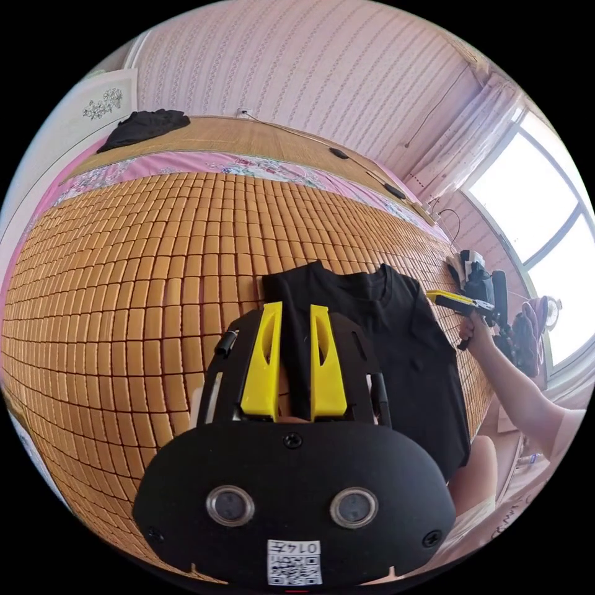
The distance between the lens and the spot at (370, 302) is 10.1 inches.
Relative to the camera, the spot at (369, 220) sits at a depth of 16.5 inches.
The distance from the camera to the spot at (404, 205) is 27.6 inches.
